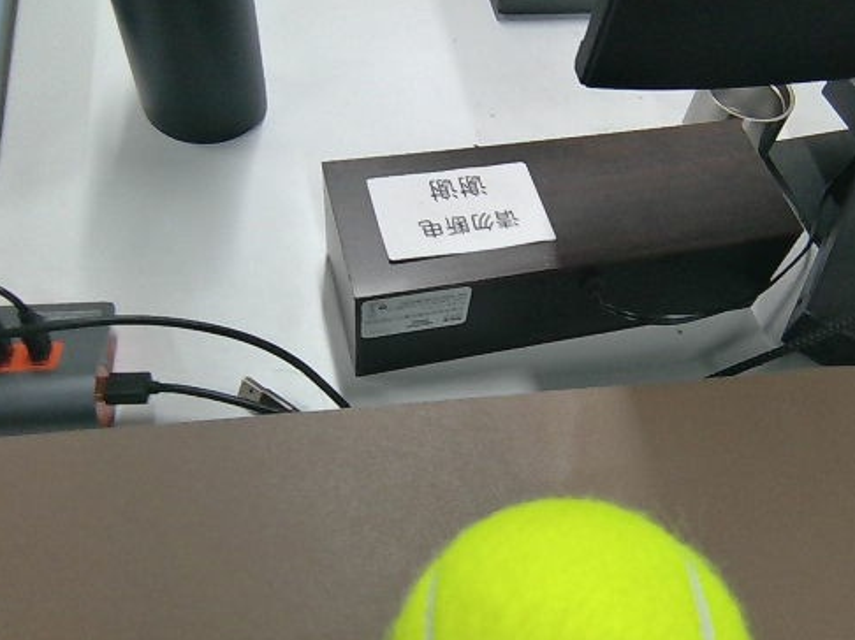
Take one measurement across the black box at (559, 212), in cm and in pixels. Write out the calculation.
Physical span ~ 10.0 cm
Opposite edges: (547, 141), (580, 335)
Apparent span = sqrt((580 - 547)**2 + (335 - 141)**2) = 197 px
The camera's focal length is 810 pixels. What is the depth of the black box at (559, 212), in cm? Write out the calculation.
Depth = focal length * physical span / apparent span = 810 * 10.0 / 197 = 41.1 cm
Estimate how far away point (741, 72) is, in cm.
34.6
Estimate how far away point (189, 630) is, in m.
0.27
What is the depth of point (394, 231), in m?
0.37
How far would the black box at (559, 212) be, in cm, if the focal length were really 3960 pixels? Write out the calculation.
Depth = focal length * physical span / apparent span = 3960 * 10.0 / 197 = 201.0 cm
